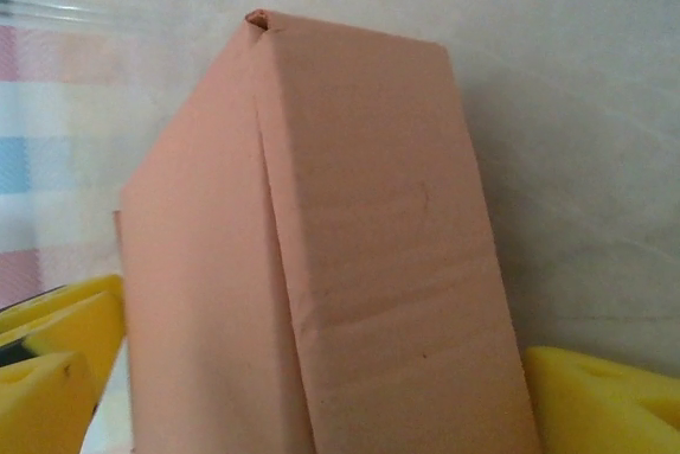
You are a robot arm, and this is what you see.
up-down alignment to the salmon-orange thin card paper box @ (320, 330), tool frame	2.7cm up
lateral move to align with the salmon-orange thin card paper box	0.2cm to the right
